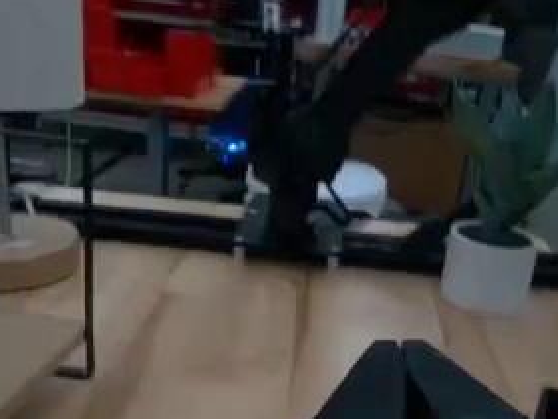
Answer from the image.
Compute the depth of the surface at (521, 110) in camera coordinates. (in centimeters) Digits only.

64.1

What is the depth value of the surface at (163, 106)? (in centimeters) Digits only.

251.2

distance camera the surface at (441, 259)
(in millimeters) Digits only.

752

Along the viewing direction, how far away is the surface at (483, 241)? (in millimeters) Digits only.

686

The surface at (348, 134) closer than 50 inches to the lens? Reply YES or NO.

YES

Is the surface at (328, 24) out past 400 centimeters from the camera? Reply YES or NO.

NO

